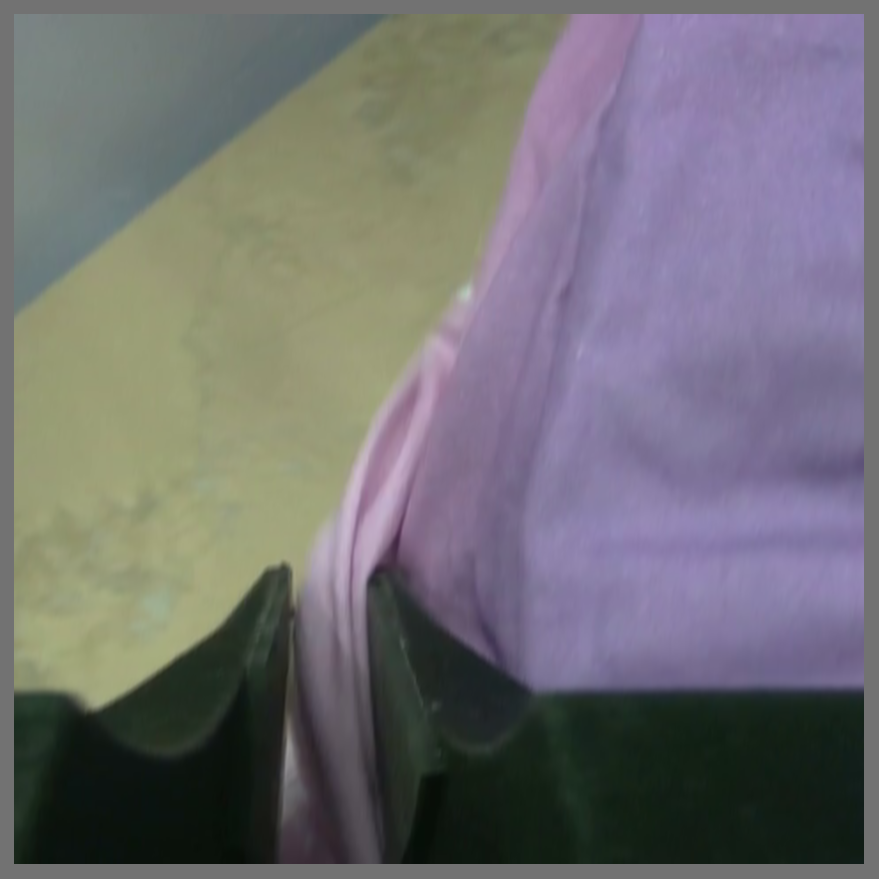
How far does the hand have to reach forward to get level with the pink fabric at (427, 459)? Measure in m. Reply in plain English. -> In the gripper's forward direction, the gap from the tips to the pink fabric at (427, 459) measures 0.031 m.
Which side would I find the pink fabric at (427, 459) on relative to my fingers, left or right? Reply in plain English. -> To line up with the pink fabric at (427, 459), the gripper must shift right.
